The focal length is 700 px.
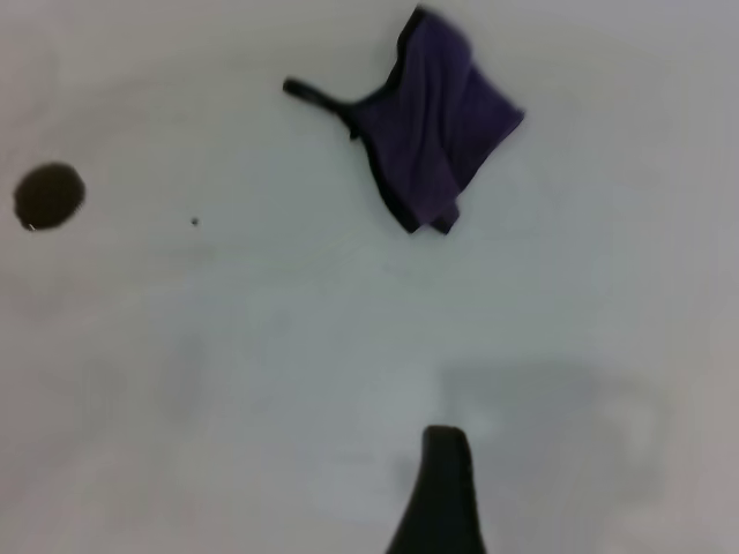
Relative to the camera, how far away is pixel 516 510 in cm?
43.3

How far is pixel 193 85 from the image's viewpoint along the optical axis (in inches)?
19.83

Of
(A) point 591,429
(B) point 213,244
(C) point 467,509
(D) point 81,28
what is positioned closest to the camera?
(C) point 467,509

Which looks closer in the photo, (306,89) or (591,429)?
(591,429)

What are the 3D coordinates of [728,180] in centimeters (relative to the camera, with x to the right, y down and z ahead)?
(23.8, -6.7, 46.2)

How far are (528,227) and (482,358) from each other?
9.2 cm

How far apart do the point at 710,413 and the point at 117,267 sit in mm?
394

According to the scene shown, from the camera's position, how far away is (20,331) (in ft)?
1.570

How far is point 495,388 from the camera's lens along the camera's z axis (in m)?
0.447

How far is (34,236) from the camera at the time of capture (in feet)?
1.609

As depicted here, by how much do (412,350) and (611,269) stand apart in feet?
0.454

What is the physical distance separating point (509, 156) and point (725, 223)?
0.144 metres

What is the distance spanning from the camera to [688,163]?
0.466m

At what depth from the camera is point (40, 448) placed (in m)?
0.464

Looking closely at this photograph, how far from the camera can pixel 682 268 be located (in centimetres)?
45.3

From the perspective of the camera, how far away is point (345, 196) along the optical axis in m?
0.479

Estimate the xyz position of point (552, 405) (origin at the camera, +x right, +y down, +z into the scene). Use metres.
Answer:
(0.119, 0.077, 0.443)

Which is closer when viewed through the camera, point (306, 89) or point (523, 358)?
point (523, 358)

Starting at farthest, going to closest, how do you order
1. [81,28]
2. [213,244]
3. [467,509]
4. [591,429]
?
[81,28]
[213,244]
[591,429]
[467,509]

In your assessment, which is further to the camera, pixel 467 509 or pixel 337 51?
pixel 337 51

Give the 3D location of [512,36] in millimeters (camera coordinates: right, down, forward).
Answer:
(104, -173, 494)

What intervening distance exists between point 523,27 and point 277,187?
205mm

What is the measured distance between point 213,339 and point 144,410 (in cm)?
6.3
